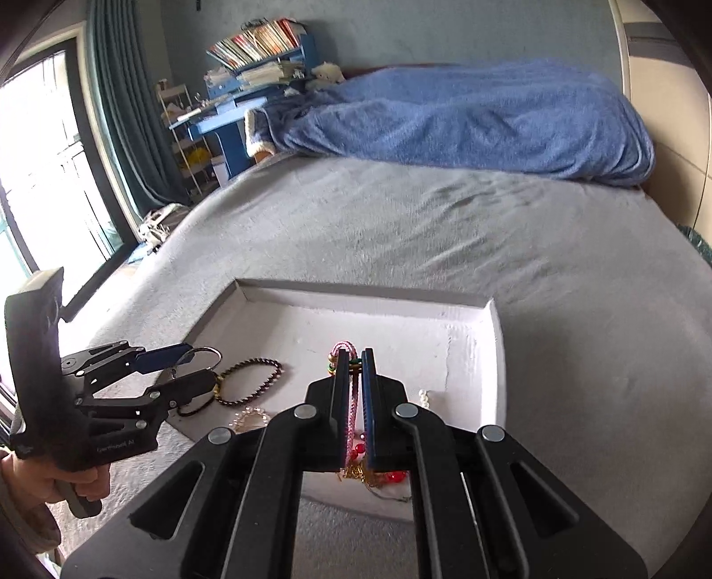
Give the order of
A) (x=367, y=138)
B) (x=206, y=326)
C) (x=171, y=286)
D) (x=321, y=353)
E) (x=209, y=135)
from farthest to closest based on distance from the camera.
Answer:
1. (x=209, y=135)
2. (x=367, y=138)
3. (x=171, y=286)
4. (x=206, y=326)
5. (x=321, y=353)

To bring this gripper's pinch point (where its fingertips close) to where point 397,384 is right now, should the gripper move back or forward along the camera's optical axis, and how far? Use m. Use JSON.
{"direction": "back", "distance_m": 0.033}

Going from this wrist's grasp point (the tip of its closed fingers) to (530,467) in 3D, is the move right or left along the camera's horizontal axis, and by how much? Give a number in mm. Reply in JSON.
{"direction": "right", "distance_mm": 45}

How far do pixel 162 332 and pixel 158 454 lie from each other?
0.187 metres

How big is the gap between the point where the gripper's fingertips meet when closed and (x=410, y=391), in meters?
0.106

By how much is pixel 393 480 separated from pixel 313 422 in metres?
0.132

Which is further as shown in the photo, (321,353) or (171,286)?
(171,286)

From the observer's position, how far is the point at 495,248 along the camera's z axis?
34.7cm

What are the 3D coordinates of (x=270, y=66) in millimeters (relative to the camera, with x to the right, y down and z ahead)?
(-350, -968, 839)

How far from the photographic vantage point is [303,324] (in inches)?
11.49

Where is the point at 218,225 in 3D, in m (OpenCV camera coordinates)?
(-0.294, -0.147, 0.540)

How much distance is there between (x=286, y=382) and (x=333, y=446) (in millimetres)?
186

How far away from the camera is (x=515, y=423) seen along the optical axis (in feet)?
0.565

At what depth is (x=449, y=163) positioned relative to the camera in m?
0.689

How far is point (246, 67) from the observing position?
1.126 metres

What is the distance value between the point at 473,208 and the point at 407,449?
0.466 meters

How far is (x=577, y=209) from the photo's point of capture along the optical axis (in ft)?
1.335

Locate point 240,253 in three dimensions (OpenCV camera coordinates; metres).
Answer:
(-0.193, -0.068, 0.443)

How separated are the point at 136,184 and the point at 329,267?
1.854m

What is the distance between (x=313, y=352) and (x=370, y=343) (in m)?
0.056

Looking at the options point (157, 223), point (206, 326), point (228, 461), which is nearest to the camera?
point (228, 461)

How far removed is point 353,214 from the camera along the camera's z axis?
1.557ft

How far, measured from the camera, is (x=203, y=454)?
5.5 centimetres

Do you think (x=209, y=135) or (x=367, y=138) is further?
(x=209, y=135)

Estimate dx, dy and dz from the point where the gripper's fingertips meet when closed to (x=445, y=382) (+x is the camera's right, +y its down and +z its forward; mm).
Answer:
(77, 38, 83)

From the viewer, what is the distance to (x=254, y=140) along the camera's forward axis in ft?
2.707

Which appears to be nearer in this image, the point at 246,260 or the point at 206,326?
the point at 206,326
